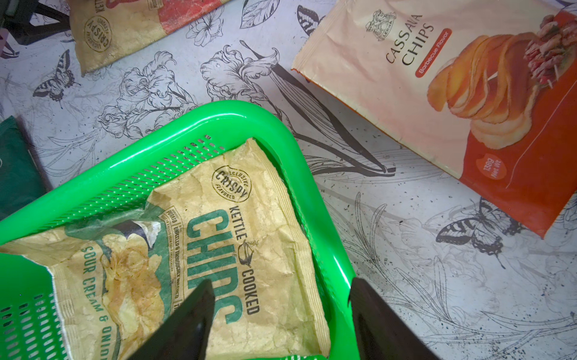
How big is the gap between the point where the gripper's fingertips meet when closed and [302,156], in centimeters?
8.8

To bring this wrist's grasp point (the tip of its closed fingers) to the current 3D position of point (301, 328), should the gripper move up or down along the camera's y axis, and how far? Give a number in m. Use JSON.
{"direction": "down", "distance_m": 0.087}

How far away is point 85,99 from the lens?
31.0 centimetres

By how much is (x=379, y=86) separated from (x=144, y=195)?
0.277 m

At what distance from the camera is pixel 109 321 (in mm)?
231

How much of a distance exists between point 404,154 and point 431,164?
2.9 centimetres

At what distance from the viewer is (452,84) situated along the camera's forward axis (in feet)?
0.688

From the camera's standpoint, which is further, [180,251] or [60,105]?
[60,105]

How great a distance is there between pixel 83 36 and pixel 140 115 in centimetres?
14.0

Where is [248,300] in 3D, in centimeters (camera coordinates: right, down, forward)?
(-3.5, 11.6, 20.3)

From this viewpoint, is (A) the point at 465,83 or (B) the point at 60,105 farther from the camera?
(B) the point at 60,105

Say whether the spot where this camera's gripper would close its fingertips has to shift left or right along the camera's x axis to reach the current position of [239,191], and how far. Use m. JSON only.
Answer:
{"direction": "left", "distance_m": 0.049}

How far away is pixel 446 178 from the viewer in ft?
0.722

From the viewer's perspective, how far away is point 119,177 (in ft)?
0.599

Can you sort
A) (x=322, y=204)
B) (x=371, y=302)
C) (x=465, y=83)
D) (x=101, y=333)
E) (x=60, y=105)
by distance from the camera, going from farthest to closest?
(x=60, y=105) > (x=101, y=333) > (x=465, y=83) > (x=322, y=204) > (x=371, y=302)

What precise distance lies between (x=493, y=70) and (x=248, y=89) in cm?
26.3

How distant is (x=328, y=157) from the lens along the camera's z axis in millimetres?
243

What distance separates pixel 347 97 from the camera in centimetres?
20.8

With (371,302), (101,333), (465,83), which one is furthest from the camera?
(101,333)

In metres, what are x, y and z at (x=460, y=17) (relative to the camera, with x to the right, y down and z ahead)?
(0.184, -0.154, 0.209)

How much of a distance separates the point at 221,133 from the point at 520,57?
29.6cm

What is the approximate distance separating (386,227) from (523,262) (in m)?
0.131

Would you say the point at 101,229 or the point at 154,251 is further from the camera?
the point at 154,251

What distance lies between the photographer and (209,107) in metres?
0.166

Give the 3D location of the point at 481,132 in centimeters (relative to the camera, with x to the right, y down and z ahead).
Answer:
(20.0, -4.1, 20.3)

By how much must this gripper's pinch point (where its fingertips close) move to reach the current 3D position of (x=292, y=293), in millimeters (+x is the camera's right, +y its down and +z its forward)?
(9, 59, 107)

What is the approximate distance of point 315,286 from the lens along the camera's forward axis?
0.194m
